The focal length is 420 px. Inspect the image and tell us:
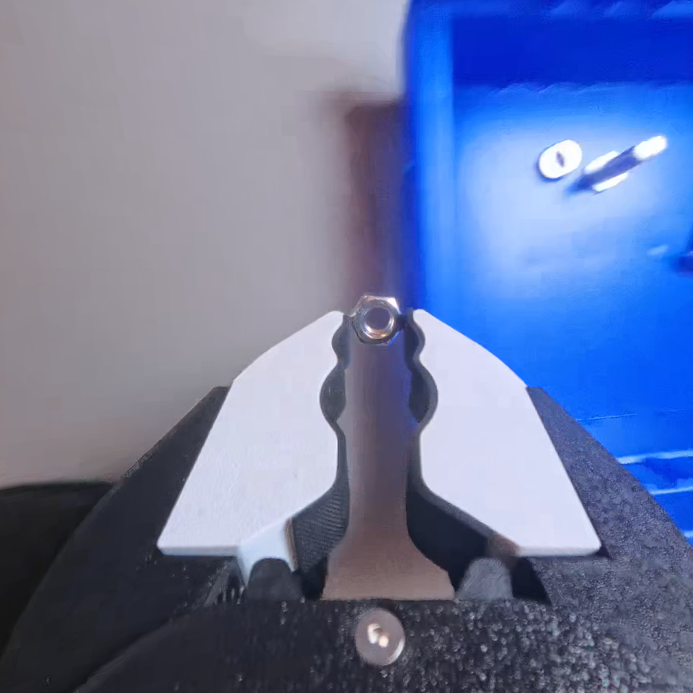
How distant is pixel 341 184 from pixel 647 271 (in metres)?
0.179

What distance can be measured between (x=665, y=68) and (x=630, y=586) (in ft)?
0.857

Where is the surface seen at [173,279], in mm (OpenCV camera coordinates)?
(-88, -35, 223)

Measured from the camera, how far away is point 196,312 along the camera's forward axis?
225mm

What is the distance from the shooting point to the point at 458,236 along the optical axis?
0.721ft

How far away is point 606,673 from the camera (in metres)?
0.045

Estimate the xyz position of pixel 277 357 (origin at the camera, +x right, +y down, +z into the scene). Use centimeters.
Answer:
(-1.7, 0.3, 10.6)

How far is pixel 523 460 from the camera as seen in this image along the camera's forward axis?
0.075 m

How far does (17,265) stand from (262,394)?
0.647ft

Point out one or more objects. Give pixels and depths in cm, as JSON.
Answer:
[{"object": "small silver nut", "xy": [372, 323], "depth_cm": 14.2}, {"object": "larger nut", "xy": [559, 160], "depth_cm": 21.3}, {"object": "blue bin", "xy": [636, 357], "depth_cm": 23.0}, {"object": "thick bolt", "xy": [620, 169], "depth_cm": 19.7}]

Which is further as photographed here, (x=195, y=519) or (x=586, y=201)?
(x=586, y=201)

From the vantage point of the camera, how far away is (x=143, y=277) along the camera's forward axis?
223mm

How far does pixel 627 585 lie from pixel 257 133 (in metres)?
0.231

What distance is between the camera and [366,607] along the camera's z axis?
53mm

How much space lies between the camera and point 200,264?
223 millimetres

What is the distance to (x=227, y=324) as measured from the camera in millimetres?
226
